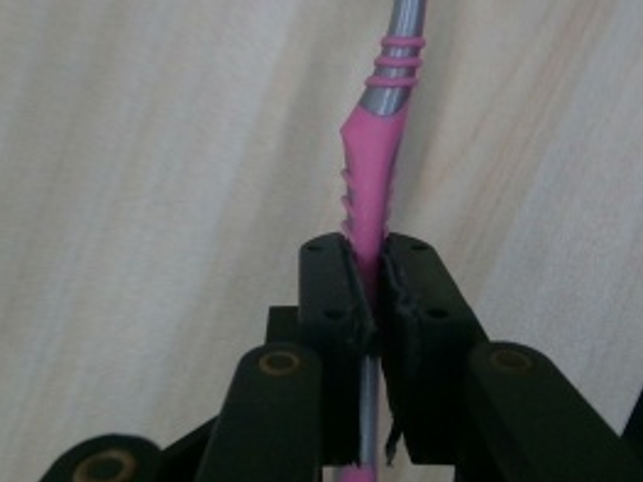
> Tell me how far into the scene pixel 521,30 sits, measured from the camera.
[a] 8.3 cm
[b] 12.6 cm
[b] 12.6 cm
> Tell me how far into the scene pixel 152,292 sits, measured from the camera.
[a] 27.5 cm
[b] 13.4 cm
[b] 13.4 cm
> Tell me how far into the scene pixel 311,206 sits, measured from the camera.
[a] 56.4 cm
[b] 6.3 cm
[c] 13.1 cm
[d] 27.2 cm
[c] 13.1 cm
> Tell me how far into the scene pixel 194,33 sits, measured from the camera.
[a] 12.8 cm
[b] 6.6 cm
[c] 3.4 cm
[a] 12.8 cm
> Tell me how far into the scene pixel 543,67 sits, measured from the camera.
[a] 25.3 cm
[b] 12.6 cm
[b] 12.6 cm
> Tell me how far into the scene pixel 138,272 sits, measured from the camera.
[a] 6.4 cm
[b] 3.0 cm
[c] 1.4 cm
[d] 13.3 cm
[d] 13.3 cm
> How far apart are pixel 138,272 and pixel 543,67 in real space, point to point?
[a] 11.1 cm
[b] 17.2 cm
[a] 11.1 cm
